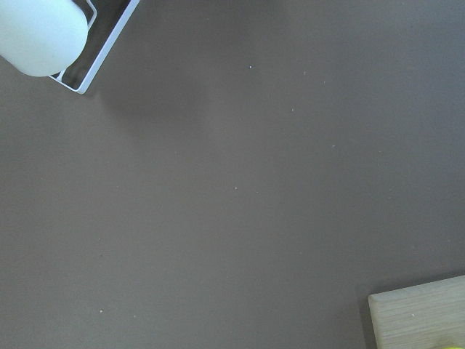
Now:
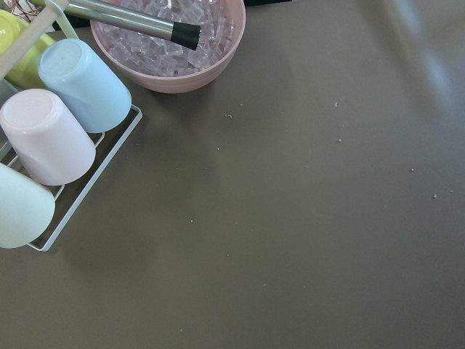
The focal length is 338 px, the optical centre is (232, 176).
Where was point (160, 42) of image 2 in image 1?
out of view
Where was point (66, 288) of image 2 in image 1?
[109, 136]
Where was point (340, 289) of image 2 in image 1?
[423, 158]
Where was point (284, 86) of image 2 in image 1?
out of view
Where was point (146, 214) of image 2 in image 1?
[196, 55]
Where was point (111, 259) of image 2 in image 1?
[157, 107]
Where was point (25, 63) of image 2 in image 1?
out of view
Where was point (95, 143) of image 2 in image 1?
out of view
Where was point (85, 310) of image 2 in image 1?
[131, 161]
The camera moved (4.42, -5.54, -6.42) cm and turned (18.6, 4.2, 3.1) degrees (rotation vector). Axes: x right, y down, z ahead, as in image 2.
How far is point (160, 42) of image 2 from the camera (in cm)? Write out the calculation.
Same point in image 1: out of view, so can't triangulate
Depth by eye ≈ 48.3 cm
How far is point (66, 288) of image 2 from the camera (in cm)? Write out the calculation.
Same point in image 1: (109, 136)
Lens distortion: small
Without the rotation = (109, 136) rotated by (-18.6, -4.2, -3.1) degrees = (78, 255)
Disparity in y = 255 − 288 = -33 px
Pixels from centre = 255 − 176 = 79 px
Depth = (focal length × move down − pixels from centre × move ahead) ÷ disparity = (338 × (-5.54) − 79 × (-6.42)) ÷ (-33) = (-1872.52 − (-507.18)) ÷ (-33) = -1365.34 ÷ (-33) = 41.4 cm
